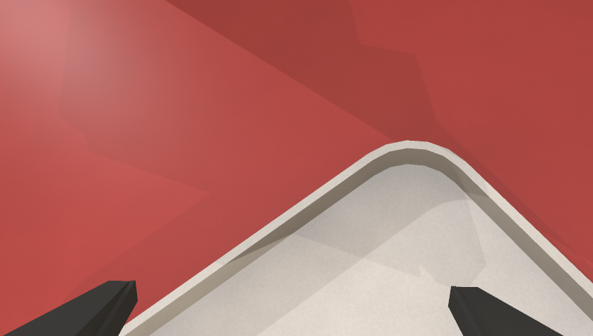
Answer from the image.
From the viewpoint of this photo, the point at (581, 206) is 14.0 cm away.
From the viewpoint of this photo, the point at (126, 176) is 18.2 cm away.
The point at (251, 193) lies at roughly 16.6 cm from the camera.
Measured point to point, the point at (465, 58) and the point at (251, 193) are 9.8 cm apart.
